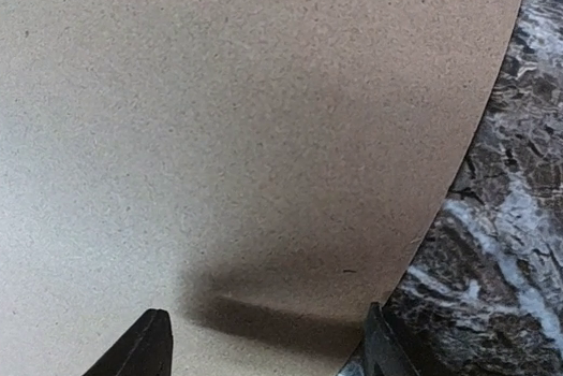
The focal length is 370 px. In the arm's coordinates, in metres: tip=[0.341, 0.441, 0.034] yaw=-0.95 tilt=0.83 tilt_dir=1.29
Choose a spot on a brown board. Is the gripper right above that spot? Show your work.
Brown board: pixel (209, 92)
Going straight down, the gripper lands at: (278, 323)
Offset right in the image: about -0.013 m
Offset up in the image: about 0.067 m
Image right, in the arm's axes = (cos(yaw), sin(yaw)) = (cos(-0.95), sin(-0.95)) = (0.582, -0.813)
Image up, in the arm's axes = (-sin(yaw), cos(yaw)) = (0.813, 0.582)
Move = offset right * image right + offset up * image up = -0.013 * (0.582, -0.813) + 0.067 * (0.813, 0.582) = (0.047, 0.050) m
Goal = tip + move = (0.341, 0.441) + (0.047, 0.050) = (0.388, 0.491) m
Distance to move = sqrt(0.047^2 + 0.050^2) = 0.069 m
Lined up (within 0.02 m)? 0.069 >= 0.02, so no
